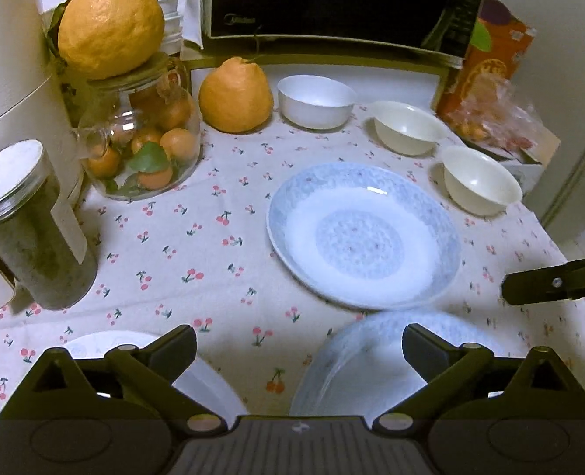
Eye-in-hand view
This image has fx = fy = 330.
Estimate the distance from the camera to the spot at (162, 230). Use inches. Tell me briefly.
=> The spot at (162, 230) sits about 11.0 inches away.
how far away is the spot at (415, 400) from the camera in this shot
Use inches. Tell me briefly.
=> The camera is 2.6 inches from the spot at (415, 400).
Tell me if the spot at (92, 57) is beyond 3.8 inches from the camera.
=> yes
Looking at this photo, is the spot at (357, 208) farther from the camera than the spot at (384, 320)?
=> yes
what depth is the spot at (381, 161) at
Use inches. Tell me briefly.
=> Maybe 15.6 inches.
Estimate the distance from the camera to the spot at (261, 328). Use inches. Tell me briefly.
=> 9.0 inches or so.
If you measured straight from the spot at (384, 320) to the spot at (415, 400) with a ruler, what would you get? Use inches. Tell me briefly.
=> It comes to 6.1 inches.
